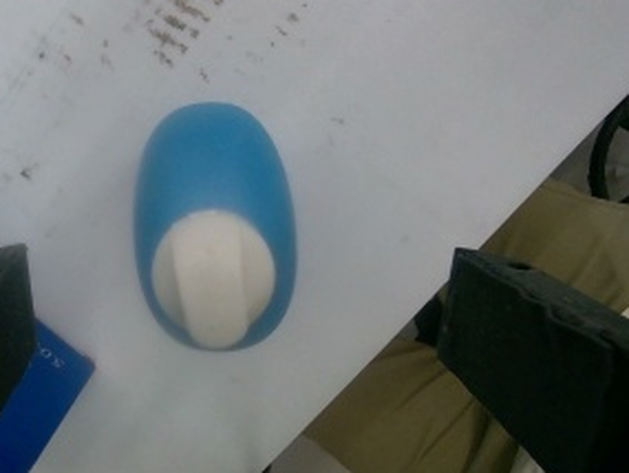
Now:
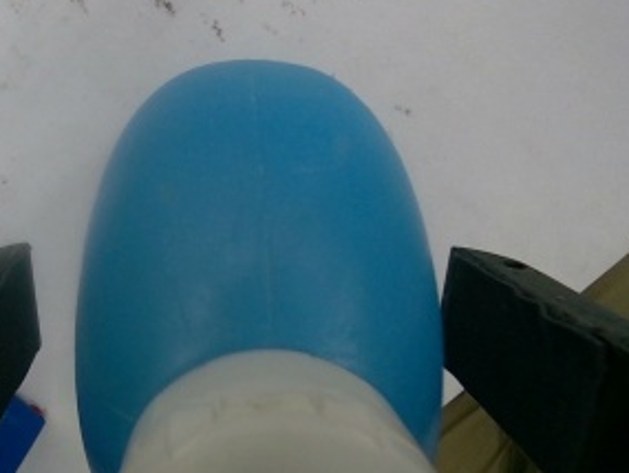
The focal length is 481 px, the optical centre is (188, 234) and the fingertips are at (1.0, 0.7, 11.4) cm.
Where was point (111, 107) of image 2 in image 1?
[133, 133]
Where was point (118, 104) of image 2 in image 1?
[137, 131]
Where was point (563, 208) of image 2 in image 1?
[462, 182]
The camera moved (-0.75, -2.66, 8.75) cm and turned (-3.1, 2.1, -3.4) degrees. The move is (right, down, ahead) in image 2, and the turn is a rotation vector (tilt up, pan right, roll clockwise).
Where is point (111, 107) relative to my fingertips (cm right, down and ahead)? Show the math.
In image 1: (133, 133)
Lens distortion: small
Without the rotation = (133, 133) rotated by (3.1, -2.1, 3.4) degrees = (121, 101)
Disparity in x = 121 - 111 = 10 px
Pixels from centre = 121 - 188 = -67 px
Depth = (focal length · move right - pixels from centre · move ahead) / disparity = (481 · (-0.75) - (-67) · 8.75) / 10 = (-360.75 - (-586.25)) / 10 = 225.5 / 10 = 22.6 cm
Right of the camera = (x - centre x) · depth / focal length = (111 - 188) · 22.6 / 481 = -3.6 cm
Down from the camera = (y - centre y) · depth / focal length = (107 - 234) · 22.6 / 481 = -6.0 cm
Offset = (right, down, depth) - fingertips = (-3.6, -6.0, 22.6) - (1.0, 0.7, 11.4) = (-4.6, -6.7, 11.2) cm
If I closed now, would that point be between the fingertips? no
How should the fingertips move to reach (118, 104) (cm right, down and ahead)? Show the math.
In image 1: (137, 131)
Lens distortion: small
Without the rotation = (137, 131) rotated by (3.1, -2.1, 3.4) degrees = (125, 99)
Disparity in x = 125 - 118 = 7 px, too small to triangulate
Estimated depth ≈ 21.6 cm
Right of the camera = (x - centre x) · depth / focal length = (118 - 188) · 21.6 / 481 = -3.1 cm
Down from the camera = (y - centre y) · depth / focal length = (104 - 234) · 21.6 / 481 = -5.8 cm
Offset = (right, down, depth) - fingertips = (-3.1, -5.8, 21.6) - (1.0, 0.7, 11.4) = (-4.1, -6.5, 10.2) cm
If I closed now, would that point be between the fingertips? no
